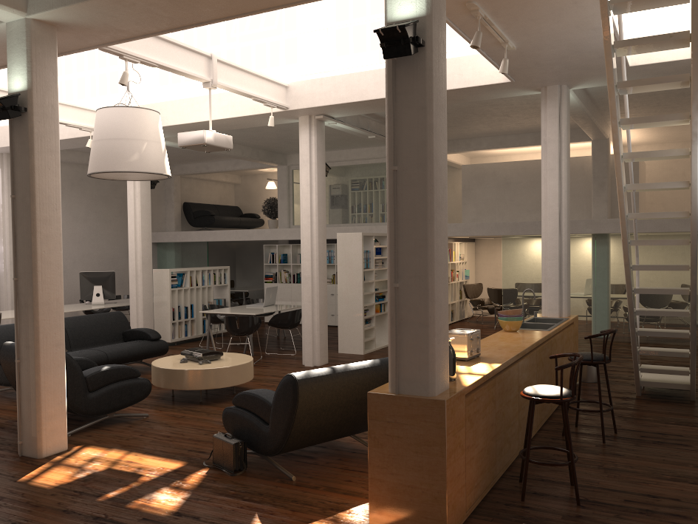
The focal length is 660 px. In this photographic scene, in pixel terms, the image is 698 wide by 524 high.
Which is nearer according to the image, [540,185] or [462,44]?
[462,44]

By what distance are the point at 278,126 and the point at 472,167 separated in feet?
19.4

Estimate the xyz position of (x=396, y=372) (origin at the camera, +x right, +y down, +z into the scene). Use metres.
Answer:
(0.39, 0.90, 5.35)

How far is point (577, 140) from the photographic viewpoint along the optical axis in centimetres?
1676

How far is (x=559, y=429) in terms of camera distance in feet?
27.7

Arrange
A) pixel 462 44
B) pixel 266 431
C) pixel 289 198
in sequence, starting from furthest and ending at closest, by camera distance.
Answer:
pixel 289 198
pixel 462 44
pixel 266 431

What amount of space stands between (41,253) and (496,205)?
13.3m

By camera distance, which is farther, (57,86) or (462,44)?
(462,44)

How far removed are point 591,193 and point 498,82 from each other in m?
7.78

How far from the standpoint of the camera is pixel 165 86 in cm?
1532

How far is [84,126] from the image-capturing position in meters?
14.0

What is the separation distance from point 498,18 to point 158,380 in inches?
278

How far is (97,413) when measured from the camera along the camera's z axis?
861cm

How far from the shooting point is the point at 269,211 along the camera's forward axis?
71.2 feet

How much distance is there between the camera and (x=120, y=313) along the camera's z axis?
531 inches

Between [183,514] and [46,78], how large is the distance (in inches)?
201

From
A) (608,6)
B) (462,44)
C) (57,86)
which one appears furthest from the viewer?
(462,44)

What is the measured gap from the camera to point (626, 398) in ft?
33.0

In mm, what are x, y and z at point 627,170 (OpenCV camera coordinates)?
(7107, -2336, 16749)

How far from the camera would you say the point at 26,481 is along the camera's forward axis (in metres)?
6.75

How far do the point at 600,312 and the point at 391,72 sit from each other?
497 inches

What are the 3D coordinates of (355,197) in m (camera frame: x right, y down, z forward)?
(0.20, -1.95, 19.92)

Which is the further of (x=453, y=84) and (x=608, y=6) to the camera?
(x=453, y=84)
